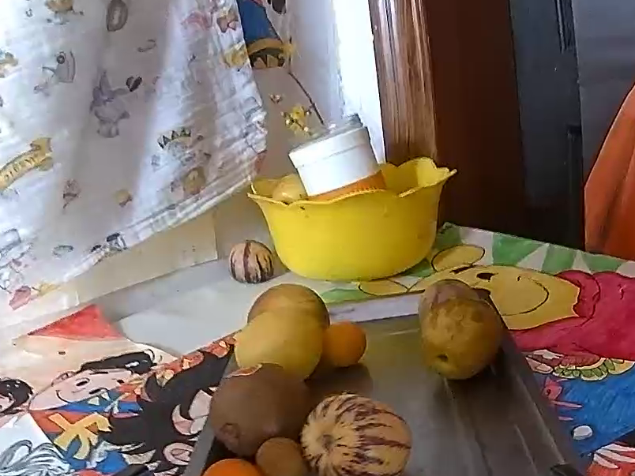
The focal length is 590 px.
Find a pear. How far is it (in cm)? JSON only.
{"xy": [459, 331], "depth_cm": 36.4}
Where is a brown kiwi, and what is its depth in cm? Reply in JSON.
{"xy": [261, 408], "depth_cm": 31.7}
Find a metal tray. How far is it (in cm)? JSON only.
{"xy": [469, 455], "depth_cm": 31.1}
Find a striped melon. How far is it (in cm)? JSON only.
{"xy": [356, 444], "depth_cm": 27.1}
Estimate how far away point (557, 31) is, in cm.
72.0
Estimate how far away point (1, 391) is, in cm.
45.1
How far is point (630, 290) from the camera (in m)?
0.497
